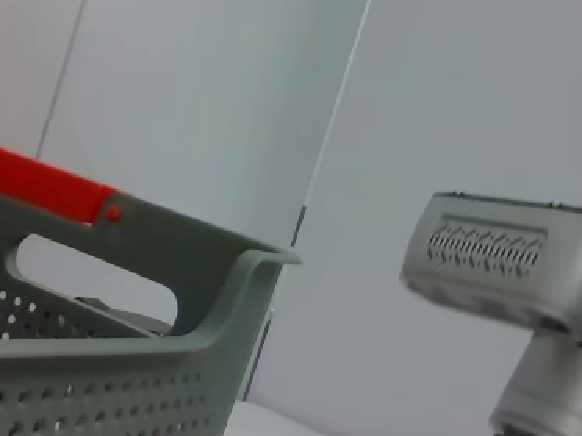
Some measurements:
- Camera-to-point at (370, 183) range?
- 95.6 centimetres.
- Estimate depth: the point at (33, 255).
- 69.6 centimetres.
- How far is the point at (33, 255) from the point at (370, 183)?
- 37.8 centimetres.
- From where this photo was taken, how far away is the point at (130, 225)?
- 49.3 centimetres.
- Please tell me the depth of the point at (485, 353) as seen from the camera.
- 89.7 centimetres.
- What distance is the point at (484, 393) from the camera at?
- 89.4 centimetres.
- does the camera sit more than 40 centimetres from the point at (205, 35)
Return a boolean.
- True
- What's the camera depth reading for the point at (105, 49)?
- 67.2 centimetres.
